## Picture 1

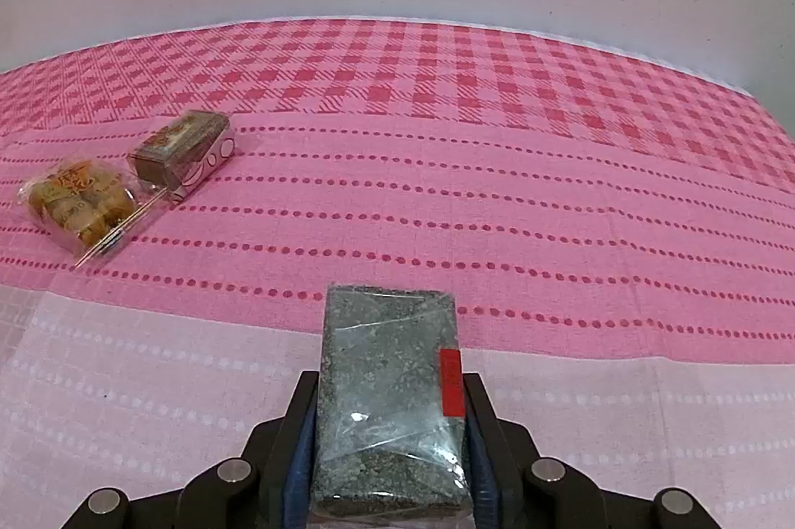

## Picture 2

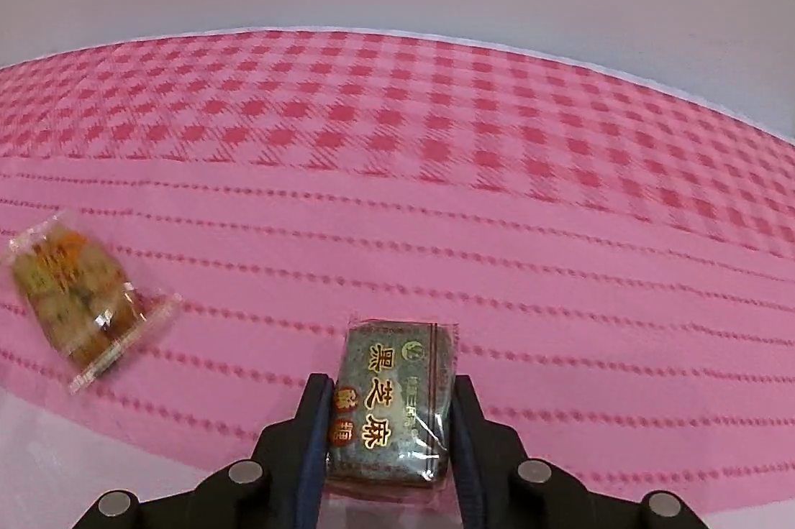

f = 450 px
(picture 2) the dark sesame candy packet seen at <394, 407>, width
Edge to edge, the dark sesame candy packet seen at <394, 407> spans 2.8 cm.
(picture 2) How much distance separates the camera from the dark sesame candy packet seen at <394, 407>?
Along the camera's viewing axis, the dark sesame candy packet seen at <394, 407> is 10.5 cm out.
